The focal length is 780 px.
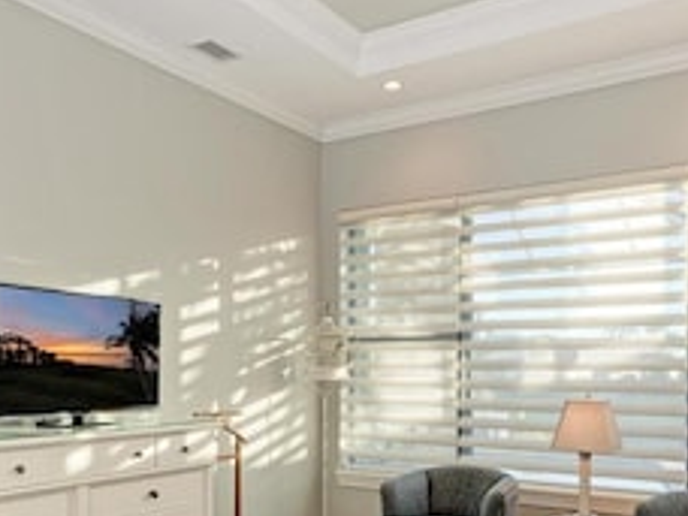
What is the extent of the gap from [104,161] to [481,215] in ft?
7.53

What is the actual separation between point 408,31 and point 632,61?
1223 mm

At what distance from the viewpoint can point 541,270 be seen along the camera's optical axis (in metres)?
4.67

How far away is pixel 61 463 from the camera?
287 centimetres

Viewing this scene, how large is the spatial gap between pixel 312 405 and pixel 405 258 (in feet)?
3.86

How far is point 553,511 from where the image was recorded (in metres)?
4.41

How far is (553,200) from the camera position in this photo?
469cm

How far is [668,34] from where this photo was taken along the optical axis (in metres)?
4.19

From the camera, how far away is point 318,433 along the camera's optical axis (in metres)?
5.25

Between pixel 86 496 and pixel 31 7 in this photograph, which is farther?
pixel 31 7

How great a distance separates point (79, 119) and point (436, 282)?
2.38 m

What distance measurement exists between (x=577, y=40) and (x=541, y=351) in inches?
66.5

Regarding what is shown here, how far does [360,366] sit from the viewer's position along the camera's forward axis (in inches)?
207

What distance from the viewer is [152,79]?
13.9 feet

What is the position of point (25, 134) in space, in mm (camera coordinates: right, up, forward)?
(-1430, 529, 3508)

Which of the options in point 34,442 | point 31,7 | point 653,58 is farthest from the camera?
point 653,58

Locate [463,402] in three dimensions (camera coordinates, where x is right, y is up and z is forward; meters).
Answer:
(0.73, -0.93, 4.81)

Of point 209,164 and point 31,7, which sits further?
point 209,164

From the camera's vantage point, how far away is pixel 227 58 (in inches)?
172

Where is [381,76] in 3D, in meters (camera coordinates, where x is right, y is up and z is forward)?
(0.20, 1.00, 4.67)

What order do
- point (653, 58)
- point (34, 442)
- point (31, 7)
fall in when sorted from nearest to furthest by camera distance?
point (34, 442), point (31, 7), point (653, 58)

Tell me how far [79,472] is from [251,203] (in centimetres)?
230

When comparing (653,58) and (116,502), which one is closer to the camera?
(116,502)
